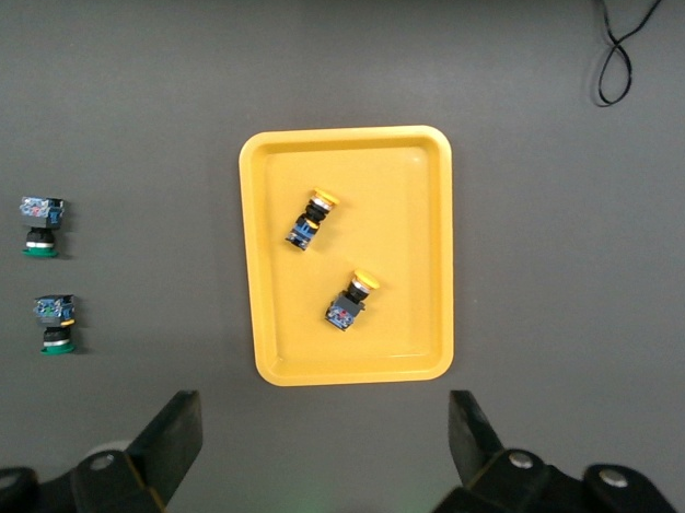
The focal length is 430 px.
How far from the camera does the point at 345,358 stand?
23.21 inches

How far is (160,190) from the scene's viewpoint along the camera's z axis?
0.559 m

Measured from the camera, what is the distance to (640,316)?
58.1 centimetres

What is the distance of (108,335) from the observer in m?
0.588

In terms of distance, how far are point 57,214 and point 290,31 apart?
384mm

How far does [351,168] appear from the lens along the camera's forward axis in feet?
1.812

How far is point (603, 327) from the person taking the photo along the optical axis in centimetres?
58.4

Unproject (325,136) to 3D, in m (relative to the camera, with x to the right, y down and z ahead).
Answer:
(-0.021, -0.150, 0.526)

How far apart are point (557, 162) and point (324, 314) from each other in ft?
1.212

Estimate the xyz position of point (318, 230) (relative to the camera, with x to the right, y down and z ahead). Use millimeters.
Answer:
(-31, -35, 564)

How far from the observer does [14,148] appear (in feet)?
1.808

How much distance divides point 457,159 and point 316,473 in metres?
0.487

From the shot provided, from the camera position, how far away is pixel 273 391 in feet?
1.967

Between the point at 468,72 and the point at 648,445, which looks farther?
the point at 648,445

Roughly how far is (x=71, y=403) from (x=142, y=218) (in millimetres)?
291

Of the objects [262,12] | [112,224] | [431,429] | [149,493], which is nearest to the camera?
[149,493]

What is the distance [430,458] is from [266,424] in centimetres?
24.4

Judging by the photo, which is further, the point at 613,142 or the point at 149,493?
the point at 613,142

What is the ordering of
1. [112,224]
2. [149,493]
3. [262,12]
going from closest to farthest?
1. [149,493]
2. [262,12]
3. [112,224]

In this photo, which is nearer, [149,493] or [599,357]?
[149,493]

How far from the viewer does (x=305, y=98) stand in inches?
21.32

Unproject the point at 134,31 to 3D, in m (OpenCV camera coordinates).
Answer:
(-0.263, -0.284, 0.530)

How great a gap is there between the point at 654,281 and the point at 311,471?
0.553 m
